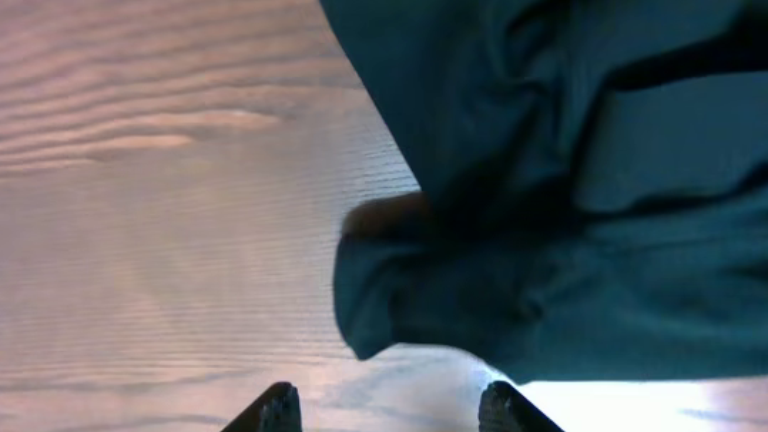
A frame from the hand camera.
Input: Side of the black fabric @ column 613, row 116 with respect to the end effector: left or right? Answer in a sentence.
Output: The side of the gripper that the black fabric @ column 613, row 116 is on is the right.
Input: How far must the end effector move forward until its tips are level with the black fabric @ column 613, row 116? Answer in a sentence.
Output: The axial distance from the jaws to the black fabric @ column 613, row 116 is 124 millimetres.
Input: I'm the arm. In my wrist camera, how far is the black fabric @ column 613, row 116 above or below where I'm pointing? Answer in a sentence.
Output: In end-effector coordinates, the vertical delta from the gripper's pointing axis to the black fabric @ column 613, row 116 is 35 millimetres up.
